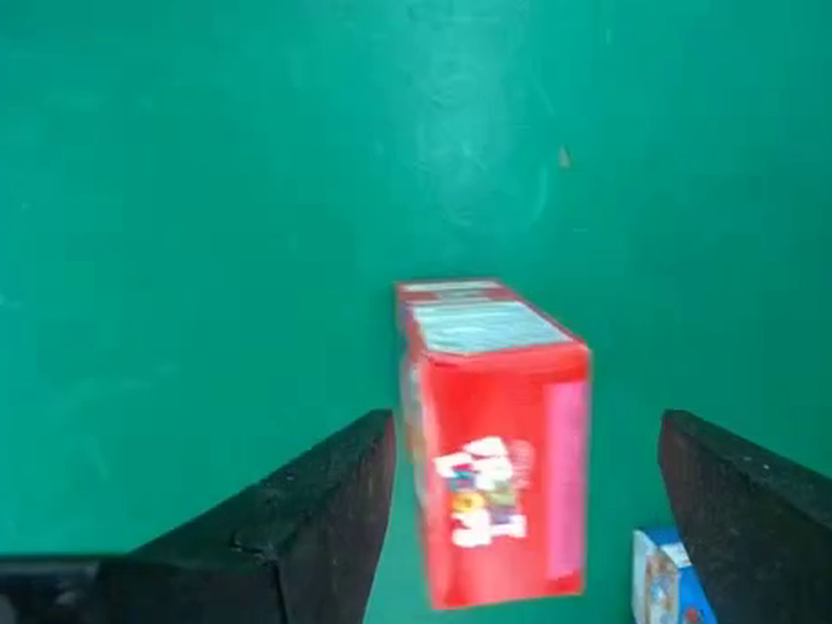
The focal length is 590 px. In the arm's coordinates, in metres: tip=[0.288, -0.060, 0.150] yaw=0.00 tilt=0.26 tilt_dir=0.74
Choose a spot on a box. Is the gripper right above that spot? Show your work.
Box: pixel (497, 363)
Where the gripper would land: (495, 391)
Gap right in the image: about 0.001 m
Gap up in the image: about 0.007 m
Image right, in the arm's axes = (cos(yaw), sin(yaw)) = (cos(0.00), sin(0.00)) = (1.000, 0.000)
Image up, in the arm's axes = (-sin(yaw), cos(yaw)) = (0.000, 1.000)
Move = gap right * image right + gap up * image up = 0.001 * (1.000, 0.000) + 0.007 * (0.000, 1.000) = (0.001, 0.007) m
New position = tip + move = (0.288, -0.060) + (0.001, 0.007) = (0.289, -0.053) m
Distance to move = sqrt(0.001^2 + 0.007^2) = 0.007 m
Lined up (within 0.02 m)? 0.007 < 0.02, so yes
